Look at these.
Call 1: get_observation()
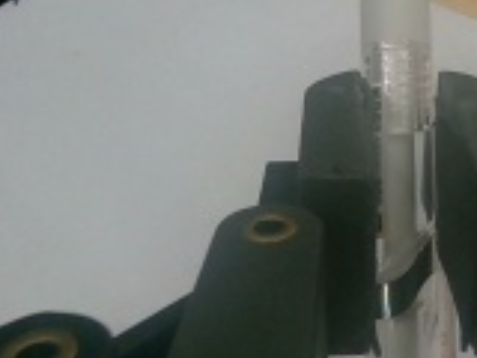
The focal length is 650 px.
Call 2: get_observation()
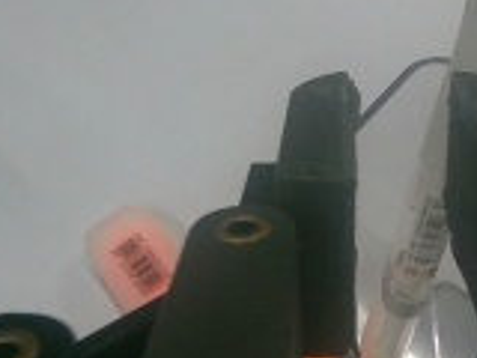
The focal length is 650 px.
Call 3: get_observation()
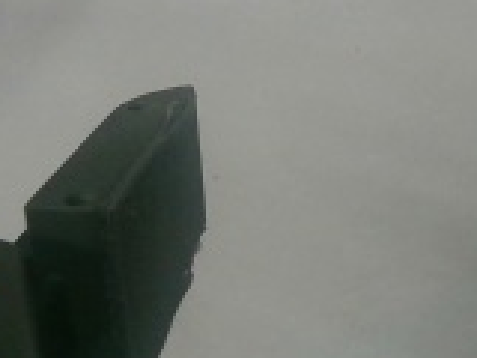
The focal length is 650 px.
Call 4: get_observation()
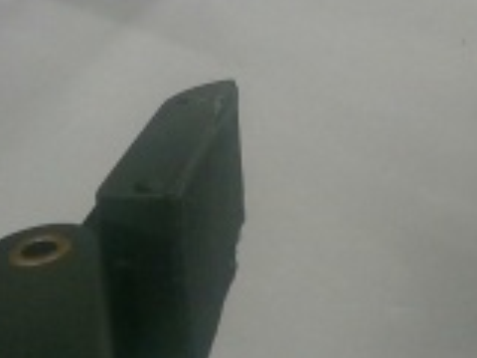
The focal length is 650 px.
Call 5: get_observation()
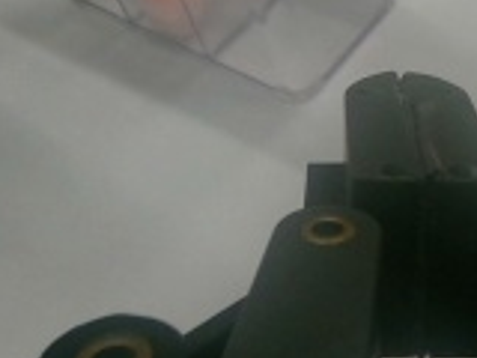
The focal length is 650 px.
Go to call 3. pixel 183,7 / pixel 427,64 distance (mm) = 82
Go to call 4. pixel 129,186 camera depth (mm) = 77
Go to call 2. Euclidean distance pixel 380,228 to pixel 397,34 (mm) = 98
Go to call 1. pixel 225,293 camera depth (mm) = 65
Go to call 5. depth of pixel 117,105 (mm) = 234
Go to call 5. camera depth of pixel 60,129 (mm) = 234
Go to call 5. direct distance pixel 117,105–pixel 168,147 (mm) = 30
